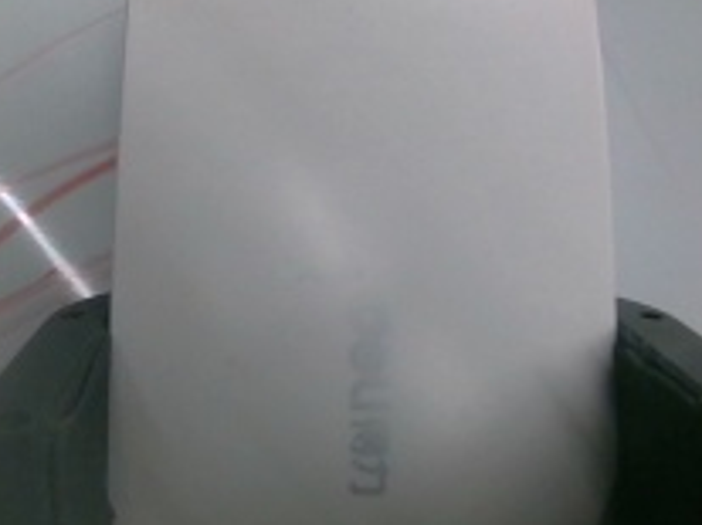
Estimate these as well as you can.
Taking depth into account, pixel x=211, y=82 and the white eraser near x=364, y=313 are 3.4 centimeters apart.
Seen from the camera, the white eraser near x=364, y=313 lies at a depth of 8.6 centimeters.
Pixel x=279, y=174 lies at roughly 8.8 centimeters from the camera.
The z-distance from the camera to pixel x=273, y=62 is 9.1 centimeters.
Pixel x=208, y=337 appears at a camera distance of 8.5 centimeters.
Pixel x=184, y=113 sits 8.9 centimeters from the camera.
